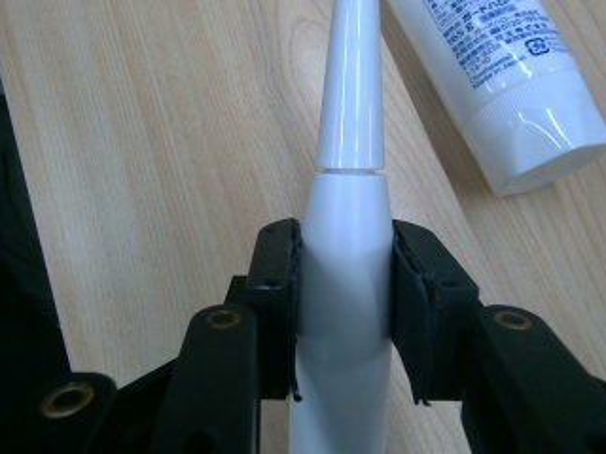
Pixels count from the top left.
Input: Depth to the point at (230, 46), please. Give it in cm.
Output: 17.0 centimeters
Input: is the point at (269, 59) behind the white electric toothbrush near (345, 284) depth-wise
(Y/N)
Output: Y
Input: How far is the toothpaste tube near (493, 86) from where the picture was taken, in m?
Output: 0.125 meters
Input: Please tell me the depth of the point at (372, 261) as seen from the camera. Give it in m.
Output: 0.088 meters
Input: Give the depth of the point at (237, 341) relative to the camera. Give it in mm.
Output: 64 millimeters
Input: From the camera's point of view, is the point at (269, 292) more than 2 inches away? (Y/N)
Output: Y
